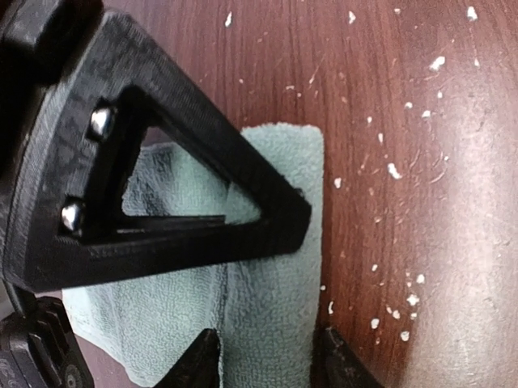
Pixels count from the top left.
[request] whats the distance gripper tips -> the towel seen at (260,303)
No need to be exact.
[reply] 2 centimetres
